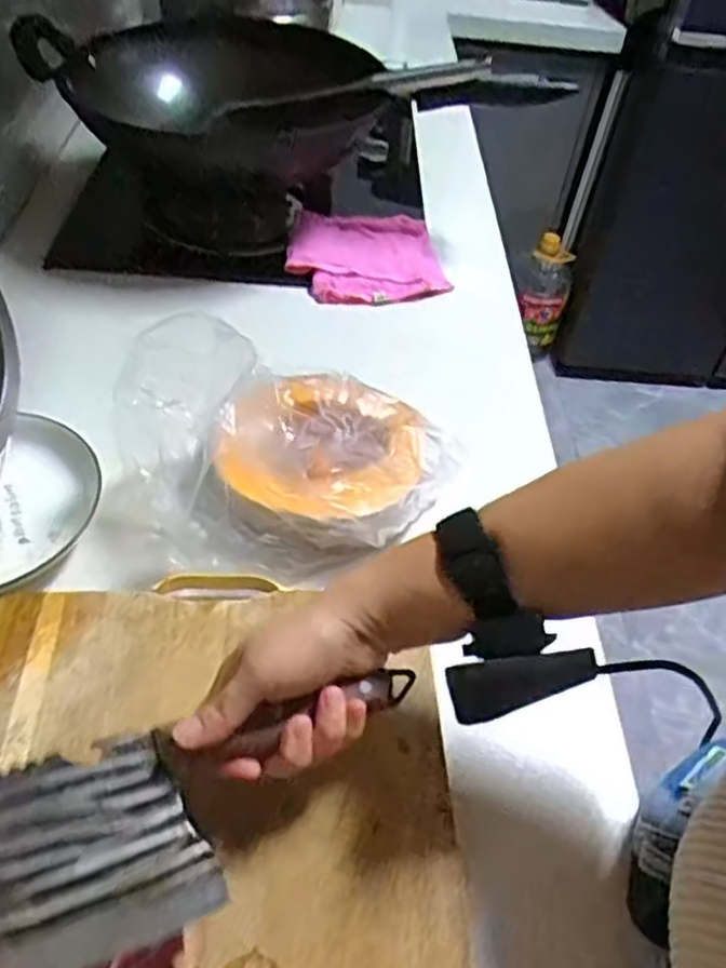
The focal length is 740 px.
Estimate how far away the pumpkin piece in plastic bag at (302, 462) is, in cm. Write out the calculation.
Edges: (116, 447), (457, 447)
Actual size ≈ 26.2 cm
Apparent size = 457 - 116 = 341 px
Distance = focal length * actual size / apparent size = 740 * 26.2 / 341 = 56.9 cm
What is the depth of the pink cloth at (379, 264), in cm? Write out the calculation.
Edges: (285, 264), (444, 270)
Actual size ≈ 18.0 cm
Apparent size = sqrt((444 - 285)^2 + (270 - 264)^2) = 159 px
Distance = focal length * actual size / apparent size = 740 * 18.0 / 159 = 83.8 cm
